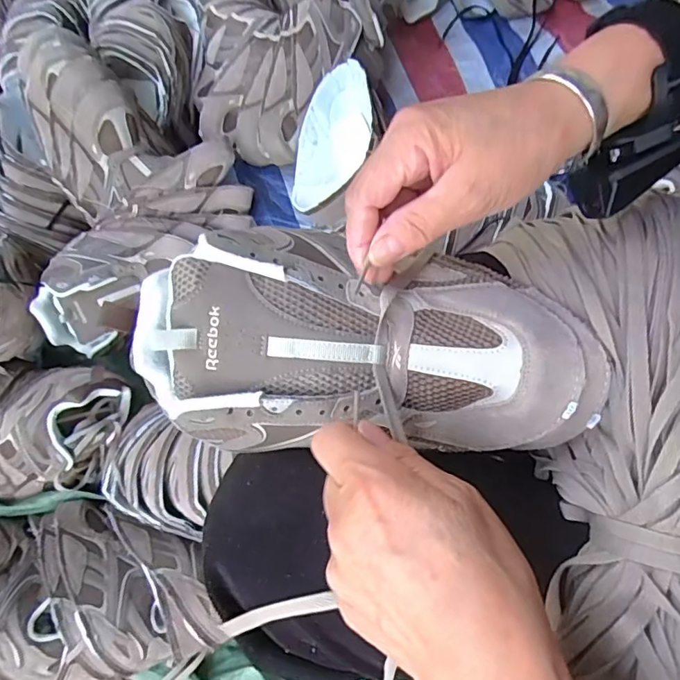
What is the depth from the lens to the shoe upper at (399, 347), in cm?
28.9
